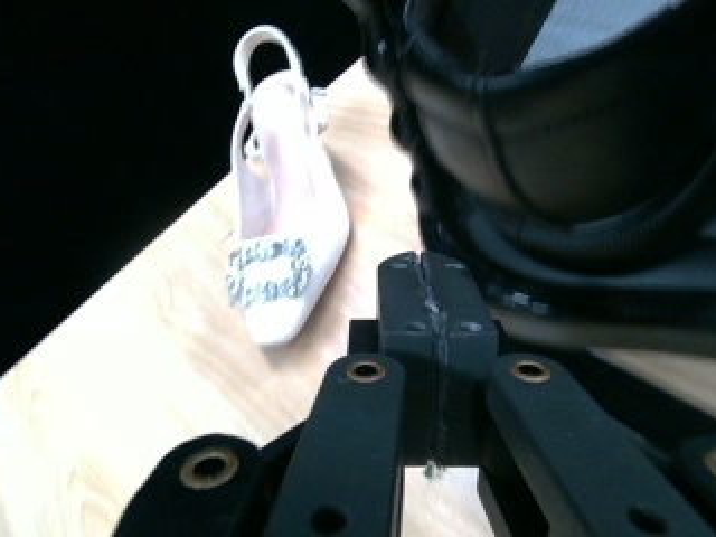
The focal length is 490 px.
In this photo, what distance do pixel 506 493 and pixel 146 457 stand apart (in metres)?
0.302

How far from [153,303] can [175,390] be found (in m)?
0.095

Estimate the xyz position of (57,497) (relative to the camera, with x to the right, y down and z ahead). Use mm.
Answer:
(-195, 149, 323)

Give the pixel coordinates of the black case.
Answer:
(634, 146)

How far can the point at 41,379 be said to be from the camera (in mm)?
400

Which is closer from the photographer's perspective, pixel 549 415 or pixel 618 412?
pixel 549 415

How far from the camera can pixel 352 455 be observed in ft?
0.187

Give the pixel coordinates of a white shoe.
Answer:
(276, 236)

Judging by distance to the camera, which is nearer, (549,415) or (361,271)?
(549,415)

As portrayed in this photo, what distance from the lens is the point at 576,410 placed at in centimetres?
6.3

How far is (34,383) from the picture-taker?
0.399 m

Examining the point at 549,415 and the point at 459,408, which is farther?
the point at 459,408

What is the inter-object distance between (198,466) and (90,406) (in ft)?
1.175

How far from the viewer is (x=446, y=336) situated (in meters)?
0.081

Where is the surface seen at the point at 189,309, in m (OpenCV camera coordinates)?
(-0.130, 0.032, 0.382)

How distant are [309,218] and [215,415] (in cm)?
15.3

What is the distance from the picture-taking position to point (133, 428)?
1.095 feet

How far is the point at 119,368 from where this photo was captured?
0.373 metres

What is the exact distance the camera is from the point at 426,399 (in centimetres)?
8.3
